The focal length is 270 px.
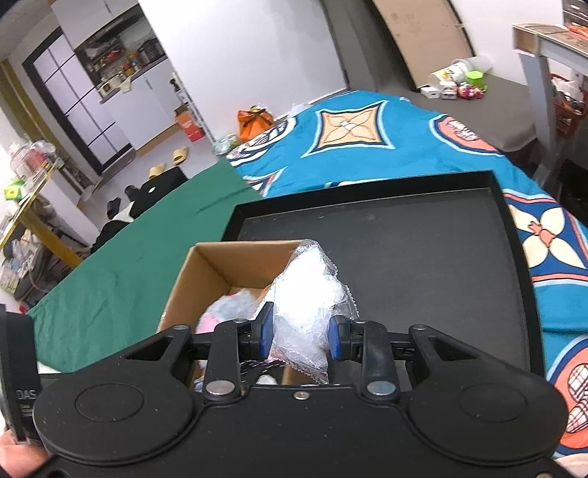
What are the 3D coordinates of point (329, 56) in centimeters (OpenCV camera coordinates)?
(16.4, -110.3, 135.3)

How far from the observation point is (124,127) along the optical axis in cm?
201.4

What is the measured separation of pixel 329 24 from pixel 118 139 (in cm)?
248.5

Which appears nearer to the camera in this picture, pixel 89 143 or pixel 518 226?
pixel 518 226

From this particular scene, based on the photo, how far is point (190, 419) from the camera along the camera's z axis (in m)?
0.044

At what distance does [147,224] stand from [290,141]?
38.5cm

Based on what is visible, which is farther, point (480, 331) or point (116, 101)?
point (116, 101)

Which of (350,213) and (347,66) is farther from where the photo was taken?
(347,66)

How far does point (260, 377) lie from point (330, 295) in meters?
0.142

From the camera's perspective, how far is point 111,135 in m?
2.318

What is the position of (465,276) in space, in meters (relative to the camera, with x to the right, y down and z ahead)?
(0.184, 0.038, 0.267)

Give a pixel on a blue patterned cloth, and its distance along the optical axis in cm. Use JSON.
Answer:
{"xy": [368, 147], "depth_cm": 46.7}

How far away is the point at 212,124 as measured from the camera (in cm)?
136.1

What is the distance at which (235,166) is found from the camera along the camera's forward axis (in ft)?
1.910

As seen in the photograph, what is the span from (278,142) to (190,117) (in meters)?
1.599

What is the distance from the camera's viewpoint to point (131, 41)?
1748 mm

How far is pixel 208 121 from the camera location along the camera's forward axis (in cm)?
134.1

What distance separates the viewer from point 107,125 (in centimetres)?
223.0

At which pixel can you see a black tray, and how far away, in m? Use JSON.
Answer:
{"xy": [423, 235], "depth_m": 0.316}

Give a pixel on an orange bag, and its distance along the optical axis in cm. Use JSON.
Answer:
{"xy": [255, 120], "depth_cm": 127.1}
